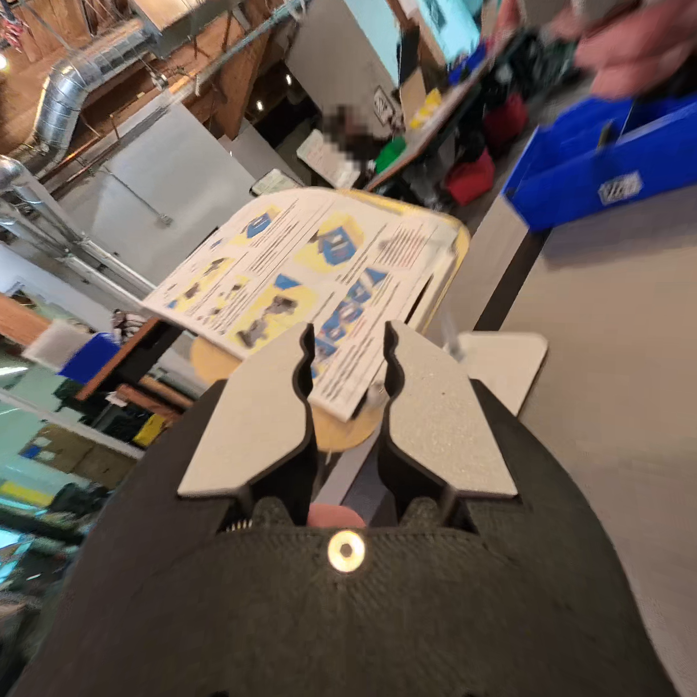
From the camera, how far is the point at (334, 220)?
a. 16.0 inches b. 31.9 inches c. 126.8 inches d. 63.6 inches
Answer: a
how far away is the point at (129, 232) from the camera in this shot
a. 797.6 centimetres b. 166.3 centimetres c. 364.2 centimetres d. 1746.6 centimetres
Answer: c
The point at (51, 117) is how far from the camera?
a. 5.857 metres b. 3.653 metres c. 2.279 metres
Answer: c
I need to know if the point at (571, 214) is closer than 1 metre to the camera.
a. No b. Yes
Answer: b
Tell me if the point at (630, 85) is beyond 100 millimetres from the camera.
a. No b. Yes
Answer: b
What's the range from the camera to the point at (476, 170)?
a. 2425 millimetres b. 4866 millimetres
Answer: a
